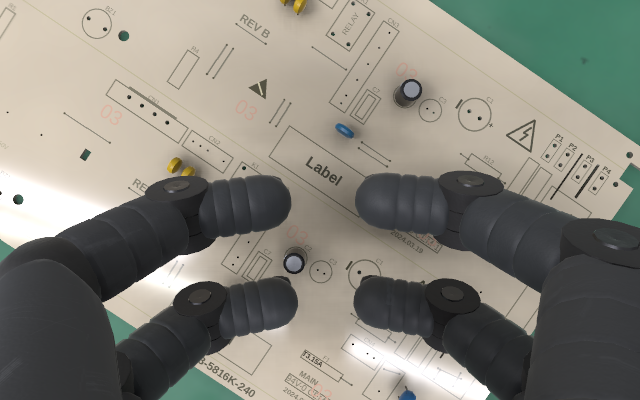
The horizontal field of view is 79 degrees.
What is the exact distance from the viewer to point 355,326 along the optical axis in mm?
157

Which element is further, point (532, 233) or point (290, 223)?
point (290, 223)

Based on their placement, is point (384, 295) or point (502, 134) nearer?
point (384, 295)

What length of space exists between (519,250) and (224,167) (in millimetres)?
110

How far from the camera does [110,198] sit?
15.5 cm

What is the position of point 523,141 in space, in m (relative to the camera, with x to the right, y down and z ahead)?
(0.080, -0.023, 0.154)

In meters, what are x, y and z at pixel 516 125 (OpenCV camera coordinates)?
(0.077, -0.029, 0.154)

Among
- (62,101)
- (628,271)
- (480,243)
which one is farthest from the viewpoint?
(62,101)

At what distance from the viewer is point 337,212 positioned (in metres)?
0.155

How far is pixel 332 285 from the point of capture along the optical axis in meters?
0.156

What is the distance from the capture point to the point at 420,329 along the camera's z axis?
0.383ft

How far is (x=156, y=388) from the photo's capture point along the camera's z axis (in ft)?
0.326

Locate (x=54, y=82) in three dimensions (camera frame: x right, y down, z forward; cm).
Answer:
(-10.4, -4.6, 15.3)

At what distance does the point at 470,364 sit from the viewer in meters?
0.104

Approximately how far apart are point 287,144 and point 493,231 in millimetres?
89

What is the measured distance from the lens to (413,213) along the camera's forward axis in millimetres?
101

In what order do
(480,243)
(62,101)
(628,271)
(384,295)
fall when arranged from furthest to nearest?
(62,101)
(384,295)
(480,243)
(628,271)

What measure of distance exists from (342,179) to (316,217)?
1.8 cm

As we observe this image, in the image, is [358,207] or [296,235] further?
[296,235]

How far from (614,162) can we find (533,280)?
0.352 feet

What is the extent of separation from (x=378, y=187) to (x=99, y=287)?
6.8cm

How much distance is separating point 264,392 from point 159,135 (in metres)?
0.111

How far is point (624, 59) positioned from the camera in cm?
15.5
